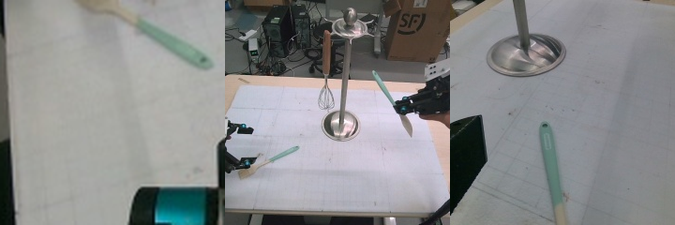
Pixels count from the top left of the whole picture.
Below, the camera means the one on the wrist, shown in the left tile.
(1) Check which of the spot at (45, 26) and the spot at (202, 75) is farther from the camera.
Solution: The spot at (45, 26)
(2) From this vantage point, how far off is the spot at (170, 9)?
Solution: About 527 mm
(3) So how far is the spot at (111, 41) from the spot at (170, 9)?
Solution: About 76 mm
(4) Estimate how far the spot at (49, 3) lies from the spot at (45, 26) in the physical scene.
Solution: About 40 mm
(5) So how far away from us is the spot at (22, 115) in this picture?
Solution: About 493 mm
